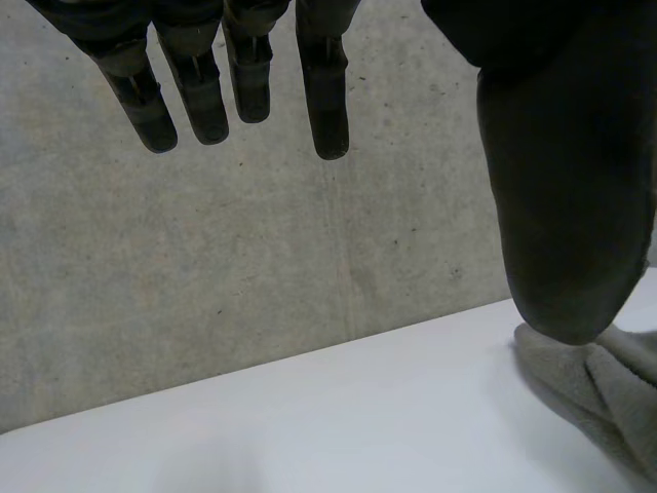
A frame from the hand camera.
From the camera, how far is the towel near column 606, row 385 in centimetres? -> 41.0
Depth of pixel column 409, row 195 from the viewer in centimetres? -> 69.0
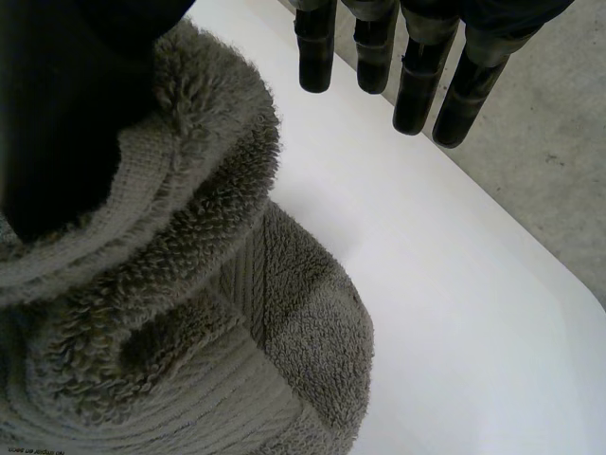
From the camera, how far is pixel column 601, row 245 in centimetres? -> 60.1
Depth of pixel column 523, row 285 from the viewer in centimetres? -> 46.1
